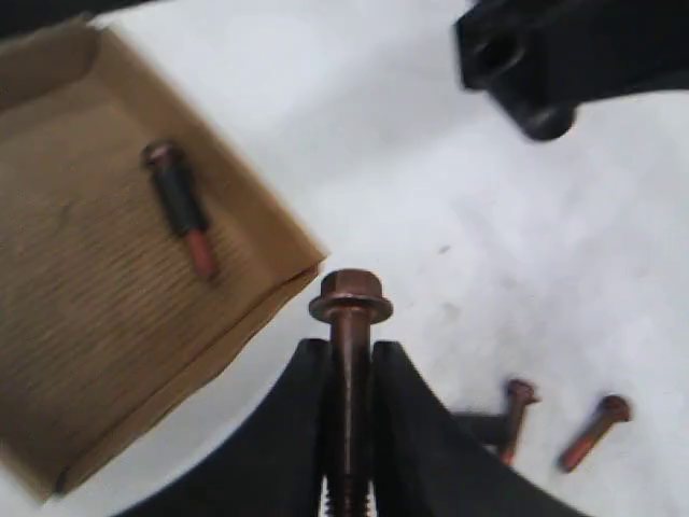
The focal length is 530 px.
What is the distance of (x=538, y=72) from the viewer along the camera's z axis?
0.426ft

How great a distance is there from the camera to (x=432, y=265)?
32.8 centimetres

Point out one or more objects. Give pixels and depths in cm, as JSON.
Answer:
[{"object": "rust-brown bolt", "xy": [350, 312], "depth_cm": 10.9}]

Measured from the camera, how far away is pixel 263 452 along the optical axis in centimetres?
7.3

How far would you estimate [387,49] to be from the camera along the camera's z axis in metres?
0.375

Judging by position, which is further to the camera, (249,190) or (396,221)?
(396,221)

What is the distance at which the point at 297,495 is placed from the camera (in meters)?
0.062

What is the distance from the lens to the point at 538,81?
0.430ft

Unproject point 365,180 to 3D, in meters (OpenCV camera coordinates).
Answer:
(0.012, -0.034, 0.325)

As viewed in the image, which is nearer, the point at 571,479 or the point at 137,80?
the point at 137,80

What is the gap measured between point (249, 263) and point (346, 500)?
0.182 metres

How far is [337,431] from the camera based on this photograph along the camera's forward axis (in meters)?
0.100

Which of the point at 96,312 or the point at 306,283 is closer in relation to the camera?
the point at 96,312

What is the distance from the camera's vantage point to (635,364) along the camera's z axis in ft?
1.268

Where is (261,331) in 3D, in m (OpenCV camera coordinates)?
(-0.041, 0.047, 0.262)

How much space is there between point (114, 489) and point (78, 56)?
187mm

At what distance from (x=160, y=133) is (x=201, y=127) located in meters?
0.030

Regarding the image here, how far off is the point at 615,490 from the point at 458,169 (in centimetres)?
22.8
